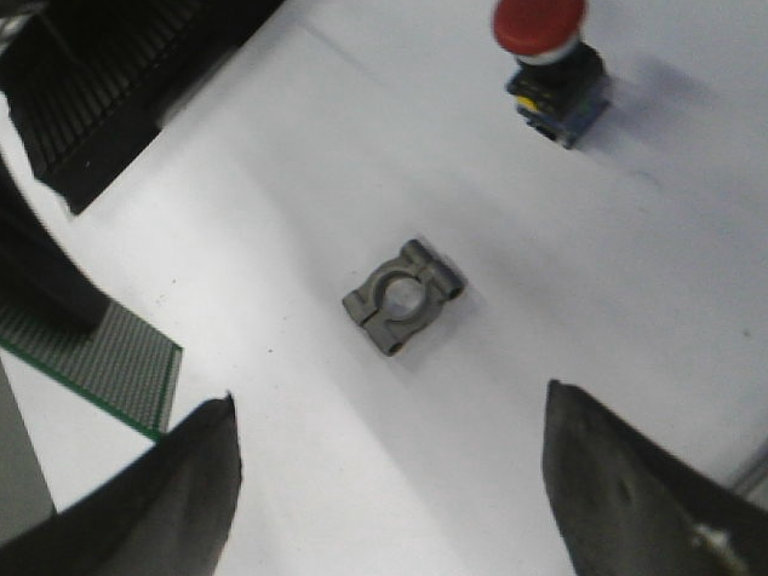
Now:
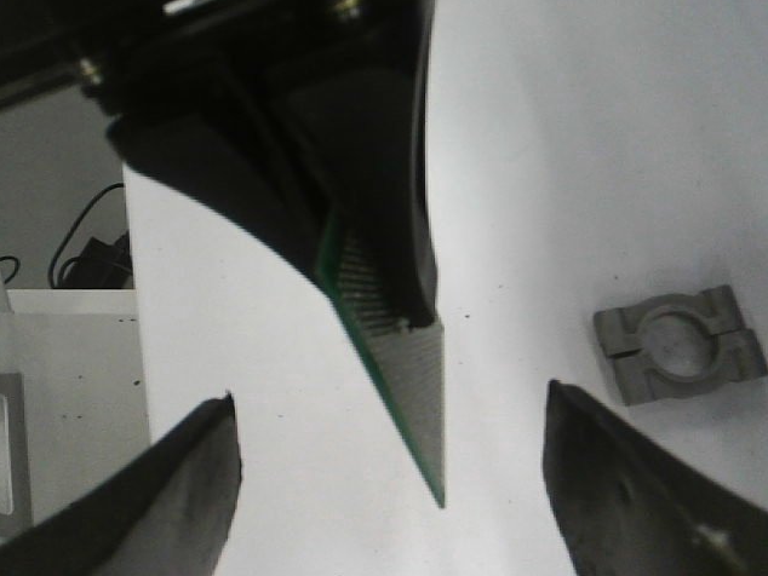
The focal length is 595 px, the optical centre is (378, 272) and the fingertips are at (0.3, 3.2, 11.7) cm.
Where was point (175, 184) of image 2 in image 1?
out of view
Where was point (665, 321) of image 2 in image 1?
[394, 285]
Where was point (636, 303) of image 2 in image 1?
[365, 281]
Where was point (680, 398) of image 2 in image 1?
[422, 331]
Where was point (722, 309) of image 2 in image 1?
[415, 256]
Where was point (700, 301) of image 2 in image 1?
[401, 259]
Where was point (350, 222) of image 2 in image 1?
out of view
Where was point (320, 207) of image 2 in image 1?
out of view
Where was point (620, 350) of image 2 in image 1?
[364, 317]
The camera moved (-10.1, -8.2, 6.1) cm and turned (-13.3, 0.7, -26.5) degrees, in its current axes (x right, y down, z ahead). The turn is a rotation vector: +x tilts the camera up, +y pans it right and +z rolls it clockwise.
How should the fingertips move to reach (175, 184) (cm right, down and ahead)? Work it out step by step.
In image 1: out of view, so can't triangulate
Estimated depth ≈ 10.2 cm
Right of the camera = (x - centre x) * depth / focal length = (175 - 378) * 10.2 / 595 = -3.5 cm
Down from the camera = (y - centre y) * depth / focal length = (184 - 272) * 10.2 / 595 = -1.5 cm
From the fingertips = (right, down, depth) - fingertips = (-3.5, -1.5, 10.2) - (0.3, 3.2, 11.7) = (-3.8, -4.7, -1.5) cm
Is that point where the fingertips would close? no
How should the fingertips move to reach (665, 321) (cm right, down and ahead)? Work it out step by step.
In image 1: (394, 285)
Lens distortion: small
Corrected for the turn = (394, 285) rotated by (13.3, -0.7, 26.5) degrees = (412, 154)
Disparity in x = 412 - 665 = -253 px
Pixels from centre = 412 - 378 = 34 px
Depth = (focal length * move right - pixels from centre * move ahead) / disparity = (595 * (-10.1) - 34 * 6.1) / (-253) = (-6009.5 - 207.4) / (-253) = -6216.9 / (-253) = 24.6 cm
Right of the camera ≈ 11.7 cm
Down from the camera ≈ 2.0 cm
From the fingertips = (right, down, depth) - fingertips = (11.7, 2.0, 24.6) - (0.3, 3.2, 11.7) = (11.4, -1.2, 12.9) cm
Is that point where the fingertips would close? no
